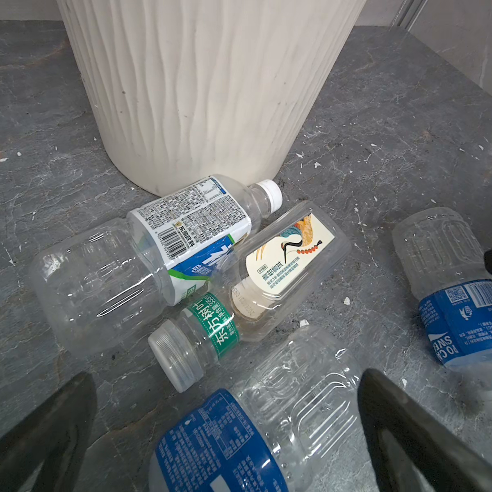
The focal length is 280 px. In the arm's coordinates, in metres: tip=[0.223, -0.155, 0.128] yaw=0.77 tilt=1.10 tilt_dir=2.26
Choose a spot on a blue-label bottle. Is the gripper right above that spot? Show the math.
Blue-label bottle: at (282, 405)
Where the gripper would land: (206, 413)
Gap right in the image ≈ 0.042 m
Gap up in the image ≈ 0.003 m
Image right, in the arm's axes = (cos(yaw), sin(yaw)) = (cos(0.77), sin(0.77)) = (0.718, 0.696)
Image up, in the arm's axes = (-sin(yaw), cos(yaw)) = (-0.696, 0.718)
Move = gap right × image right + gap up × image up = 0.042 × (0.718, 0.696) + 0.003 × (-0.696, 0.718) = (0.028, 0.031) m
Target = tip + move = (0.223, -0.155) + (0.028, 0.031) = (0.251, -0.124) m
Length of the move = √(0.028² + 0.031²) = 0.042 m
Lined up (within 0.02 m)? 0.042 ≥ 0.02, so no
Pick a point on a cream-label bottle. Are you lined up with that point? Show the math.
Cream-label bottle: at (286, 259)
Where the gripper would land: (206, 413)
Gap right in the image ≈ 0.054 m
Gap up in the image ≈ 0.087 m
Image right, in the arm's axes = (cos(yaw), sin(yaw)) = (cos(0.77), sin(0.77)) = (0.718, 0.696)
Image up, in the arm's axes = (-sin(yaw), cos(yaw)) = (-0.696, 0.718)
Move = gap right × image right + gap up × image up = 0.054 × (0.718, 0.696) + 0.087 × (-0.696, 0.718) = (-0.022, 0.100) m
Target = tip + move = (0.223, -0.155) + (-0.022, 0.100) = (0.201, -0.055) m
Length of the move = √((-0.022)² + 0.100²) = 0.102 m
Lined up (within 0.02 m)? 0.102 ≥ 0.02, so no
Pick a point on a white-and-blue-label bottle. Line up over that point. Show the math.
White-and-blue-label bottle: at (189, 226)
Where the gripper would land: (206, 413)
Gap right in the image ≈ -0.017 m
Gap up in the image ≈ 0.103 m
Image right, in the arm's axes = (cos(yaw), sin(yaw)) = (cos(0.77), sin(0.77)) = (0.718, 0.696)
Image up, in the arm's axes = (-sin(yaw), cos(yaw)) = (-0.696, 0.718)
Move = gap right × image right + gap up × image up = -0.017 × (0.718, 0.696) + 0.103 × (-0.696, 0.718) = (-0.084, 0.062) m
Target = tip + move = (0.223, -0.155) + (-0.084, 0.062) = (0.139, -0.093) m
Length of the move = √((-0.084)² + 0.062²) = 0.104 m
Lined up to begin with (within 0.02 m)? 0.104 ≥ 0.02, so no
